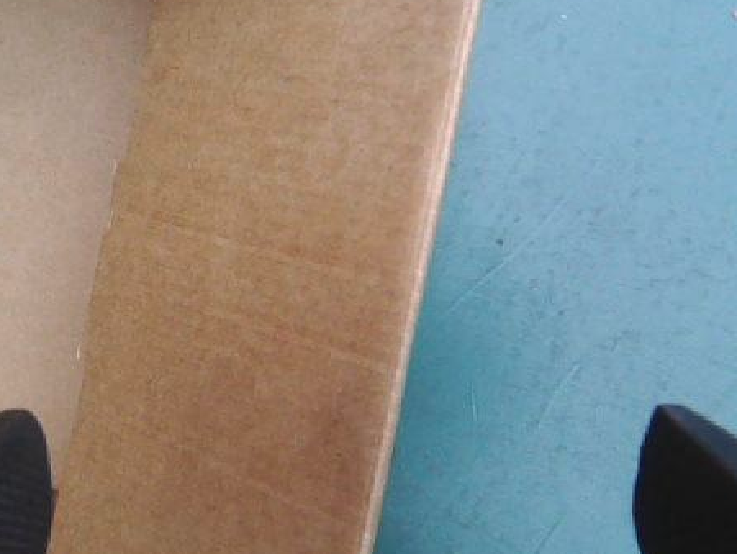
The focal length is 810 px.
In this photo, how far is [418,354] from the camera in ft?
0.909

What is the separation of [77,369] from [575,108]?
192 mm

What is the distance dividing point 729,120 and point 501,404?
0.397ft

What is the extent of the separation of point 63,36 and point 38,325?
0.100 metres

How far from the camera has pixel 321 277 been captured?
0.576 feet

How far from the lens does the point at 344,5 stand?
7.00 inches

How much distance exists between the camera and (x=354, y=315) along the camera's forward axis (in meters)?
0.170

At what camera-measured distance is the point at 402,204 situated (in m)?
0.166

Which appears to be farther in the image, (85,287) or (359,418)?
(85,287)

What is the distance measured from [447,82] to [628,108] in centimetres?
13.6

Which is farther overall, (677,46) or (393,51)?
(677,46)

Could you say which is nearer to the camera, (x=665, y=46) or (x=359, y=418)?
(x=359, y=418)

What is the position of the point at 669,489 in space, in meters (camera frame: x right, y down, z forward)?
(0.041, 0.029, 0.114)

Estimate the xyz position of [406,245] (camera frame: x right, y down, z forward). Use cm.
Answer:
(0.8, -0.7, 16.4)

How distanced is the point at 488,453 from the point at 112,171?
161 millimetres

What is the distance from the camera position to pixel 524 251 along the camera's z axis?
0.908ft

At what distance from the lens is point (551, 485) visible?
27.7 centimetres

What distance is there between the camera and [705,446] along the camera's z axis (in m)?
0.107

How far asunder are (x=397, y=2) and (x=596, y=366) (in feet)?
0.507

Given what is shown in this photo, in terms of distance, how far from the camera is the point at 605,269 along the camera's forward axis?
27.7 centimetres

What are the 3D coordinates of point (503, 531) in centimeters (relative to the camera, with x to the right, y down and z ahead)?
(4.5, 8.5, 27.7)
